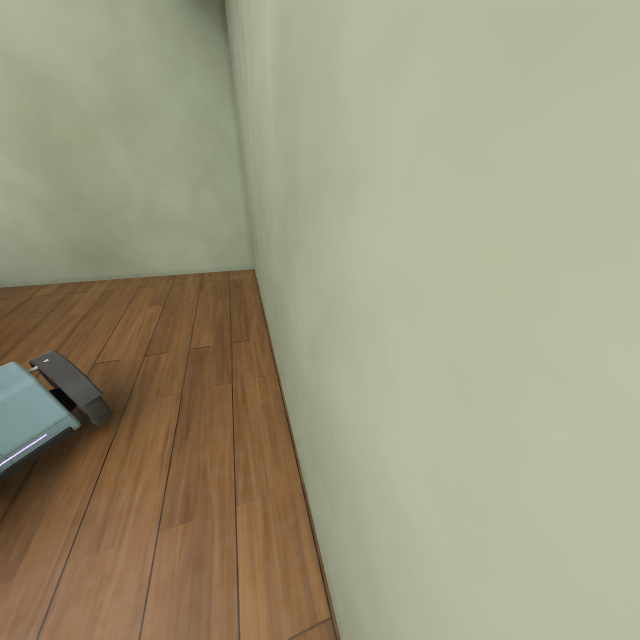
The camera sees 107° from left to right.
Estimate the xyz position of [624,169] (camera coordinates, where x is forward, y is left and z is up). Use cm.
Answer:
(7.1, -9.1, 4.5)

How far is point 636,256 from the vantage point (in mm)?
71

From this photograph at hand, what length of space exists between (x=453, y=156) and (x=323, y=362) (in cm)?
34.0

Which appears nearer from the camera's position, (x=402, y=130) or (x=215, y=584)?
(x=402, y=130)

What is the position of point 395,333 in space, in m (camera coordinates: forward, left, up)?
(0.195, -0.062, -0.011)

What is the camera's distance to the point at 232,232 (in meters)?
2.19

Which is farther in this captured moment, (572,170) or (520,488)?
(520,488)

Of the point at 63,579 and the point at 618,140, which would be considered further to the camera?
the point at 63,579

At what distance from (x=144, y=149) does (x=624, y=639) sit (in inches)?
98.34

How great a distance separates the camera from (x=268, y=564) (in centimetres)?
72.7

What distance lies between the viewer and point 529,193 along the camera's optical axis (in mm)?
94

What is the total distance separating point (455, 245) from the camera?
0.426 ft

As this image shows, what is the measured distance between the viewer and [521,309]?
10.3 cm

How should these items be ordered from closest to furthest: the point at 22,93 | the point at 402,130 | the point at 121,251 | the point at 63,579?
the point at 402,130 → the point at 63,579 → the point at 22,93 → the point at 121,251

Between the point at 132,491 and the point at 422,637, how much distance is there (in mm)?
1052

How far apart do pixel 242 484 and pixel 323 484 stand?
502mm

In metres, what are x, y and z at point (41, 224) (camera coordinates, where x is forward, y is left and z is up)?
(1.760, 2.061, 0.707)

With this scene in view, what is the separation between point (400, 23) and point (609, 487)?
0.25 meters

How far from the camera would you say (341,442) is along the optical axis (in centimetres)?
38.0

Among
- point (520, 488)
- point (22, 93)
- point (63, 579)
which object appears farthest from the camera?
point (22, 93)

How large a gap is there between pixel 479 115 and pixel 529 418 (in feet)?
0.45

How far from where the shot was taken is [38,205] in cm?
169.8

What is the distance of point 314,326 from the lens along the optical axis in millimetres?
443
